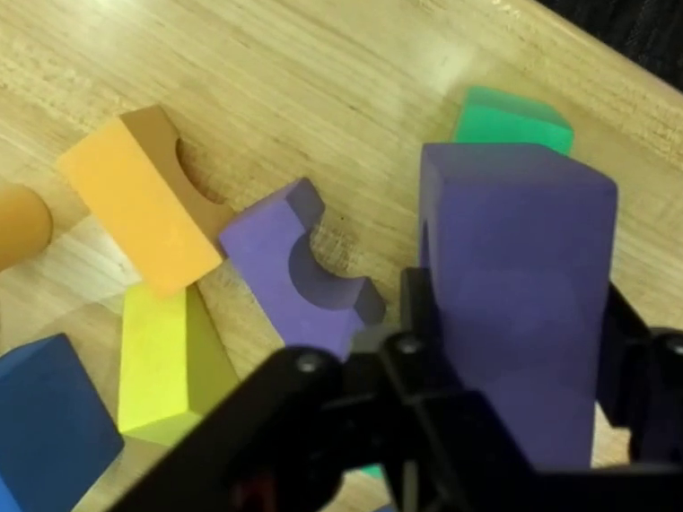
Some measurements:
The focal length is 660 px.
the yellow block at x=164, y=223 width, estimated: 0.041 m
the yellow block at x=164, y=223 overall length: 0.074 m
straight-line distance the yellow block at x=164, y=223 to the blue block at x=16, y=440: 0.127 m
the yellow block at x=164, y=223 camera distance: 0.282 m
